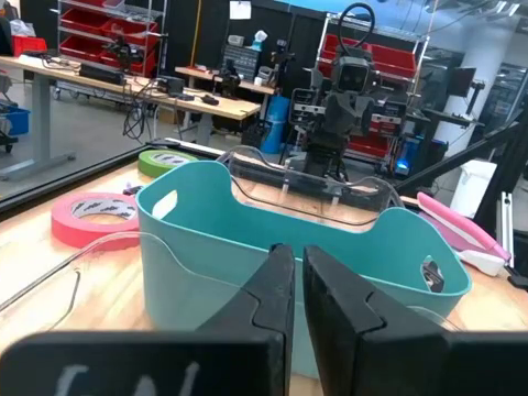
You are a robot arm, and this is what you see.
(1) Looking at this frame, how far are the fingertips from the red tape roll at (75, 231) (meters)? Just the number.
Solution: 0.377
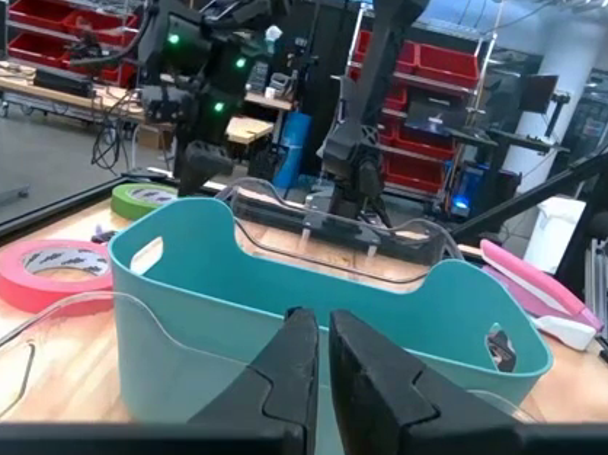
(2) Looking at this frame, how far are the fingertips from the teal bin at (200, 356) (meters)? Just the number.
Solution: 0.142
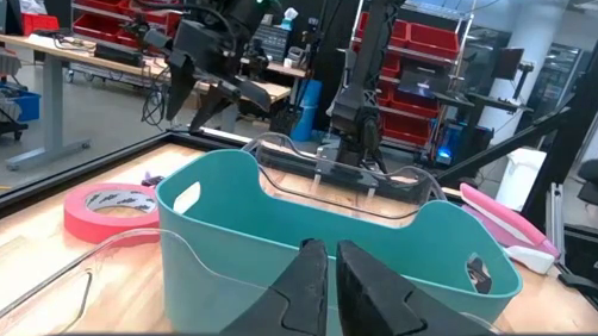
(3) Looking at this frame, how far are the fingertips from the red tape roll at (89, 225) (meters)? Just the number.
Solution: 0.377
